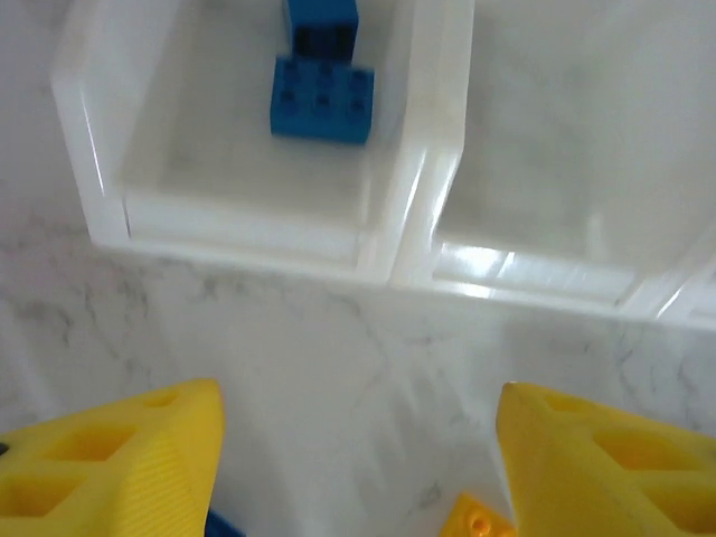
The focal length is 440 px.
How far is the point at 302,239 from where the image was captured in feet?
0.57

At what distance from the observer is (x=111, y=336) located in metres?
0.19

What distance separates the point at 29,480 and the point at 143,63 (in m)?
0.16

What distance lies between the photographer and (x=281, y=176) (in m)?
0.22

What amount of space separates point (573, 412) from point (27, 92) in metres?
0.26

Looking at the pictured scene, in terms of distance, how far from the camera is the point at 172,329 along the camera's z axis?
198mm

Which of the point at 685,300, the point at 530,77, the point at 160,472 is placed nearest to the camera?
the point at 160,472

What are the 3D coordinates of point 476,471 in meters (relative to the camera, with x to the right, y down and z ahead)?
(0.057, 0.097, 0.206)

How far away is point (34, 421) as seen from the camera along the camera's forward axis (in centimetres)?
18.3

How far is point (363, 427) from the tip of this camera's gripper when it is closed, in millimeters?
116

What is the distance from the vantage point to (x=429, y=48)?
0.503 ft

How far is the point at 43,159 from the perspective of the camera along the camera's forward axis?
0.669 feet

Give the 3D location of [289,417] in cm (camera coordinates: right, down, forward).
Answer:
(-3.1, 6.9, 19.9)

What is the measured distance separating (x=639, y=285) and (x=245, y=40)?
0.736 ft

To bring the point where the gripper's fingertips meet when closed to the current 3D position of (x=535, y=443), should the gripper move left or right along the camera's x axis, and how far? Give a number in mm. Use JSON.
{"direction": "right", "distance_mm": 31}

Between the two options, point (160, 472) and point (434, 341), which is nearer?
point (160, 472)

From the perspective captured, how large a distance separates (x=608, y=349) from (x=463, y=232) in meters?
0.10

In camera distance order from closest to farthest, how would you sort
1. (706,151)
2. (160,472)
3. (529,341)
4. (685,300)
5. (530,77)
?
(160,472) < (706,151) < (685,300) < (529,341) < (530,77)

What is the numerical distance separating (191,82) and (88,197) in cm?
9.2

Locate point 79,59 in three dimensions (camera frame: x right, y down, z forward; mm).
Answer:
(-86, -64, 135)

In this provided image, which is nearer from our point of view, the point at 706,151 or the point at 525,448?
the point at 525,448

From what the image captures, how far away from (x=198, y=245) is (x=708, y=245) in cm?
20.3

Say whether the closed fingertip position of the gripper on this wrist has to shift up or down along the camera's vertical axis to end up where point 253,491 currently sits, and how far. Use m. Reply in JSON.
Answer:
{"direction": "down", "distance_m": 0.069}

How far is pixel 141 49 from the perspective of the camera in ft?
0.55

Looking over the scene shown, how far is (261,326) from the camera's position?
0.20 meters

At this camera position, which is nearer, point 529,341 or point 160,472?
point 160,472

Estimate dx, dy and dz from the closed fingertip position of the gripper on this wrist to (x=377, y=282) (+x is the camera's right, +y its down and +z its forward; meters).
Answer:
(0.008, -0.023, 0.091)
